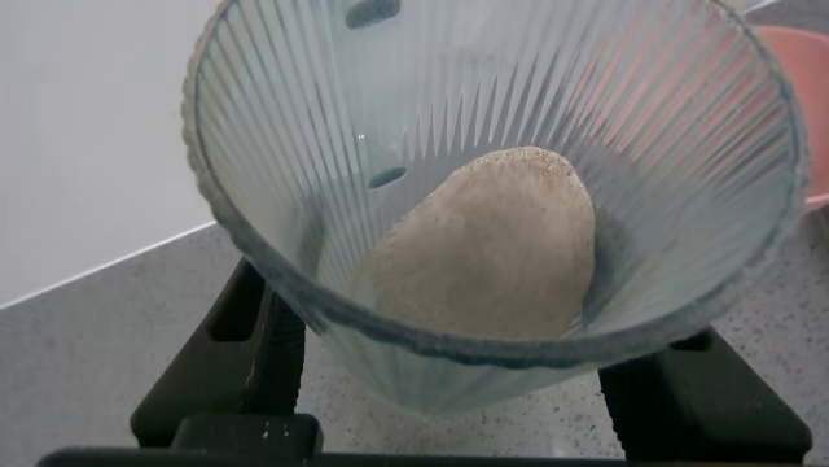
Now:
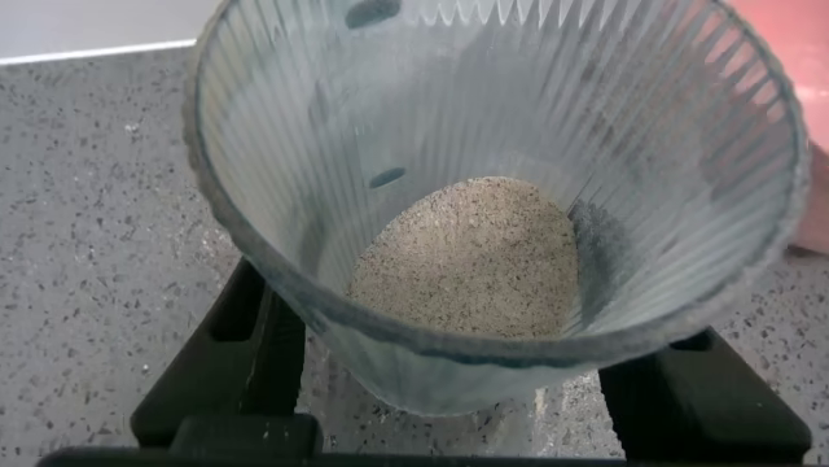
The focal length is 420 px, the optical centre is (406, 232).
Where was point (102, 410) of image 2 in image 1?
[342, 368]
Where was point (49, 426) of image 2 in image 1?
[322, 377]
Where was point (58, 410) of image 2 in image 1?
[324, 370]
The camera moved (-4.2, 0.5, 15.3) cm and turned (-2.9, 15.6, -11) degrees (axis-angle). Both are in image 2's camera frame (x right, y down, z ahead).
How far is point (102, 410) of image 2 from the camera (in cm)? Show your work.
Match in image 1: (342, 368)
Lens distortion: small
Corrected for the turn = (342, 368) rotated by (2.9, -15.6, 11) degrees = (194, 329)
Parallax in x = 194 - 102 = 92 px
Pixels from centre = 194 - 406 = -212 px
Depth = (focal length * move right - pixels from centre * move ahead) / parallax = (420 * (-4.2) - (-212) * 15.3) / 92 = (-1764 - (-3243.6)) / 92 = 1479.6 / 92 = 16.1 cm
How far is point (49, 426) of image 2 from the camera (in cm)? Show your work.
Match in image 1: (322, 377)
Lens distortion: small
Corrected for the turn = (322, 377) rotated by (2.9, -15.6, 11) degrees = (168, 336)
Parallax in x = 168 - 49 = 119 px
Pixels from centre = 168 - 406 = -238 px
Depth = (focal length * move right - pixels from centre * move ahead) / parallax = (420 * (-4.2) - (-238) * 15.3) / 119 = (-1764 - (-3641.4)) / 119 = 1877.4 / 119 = 15.8 cm
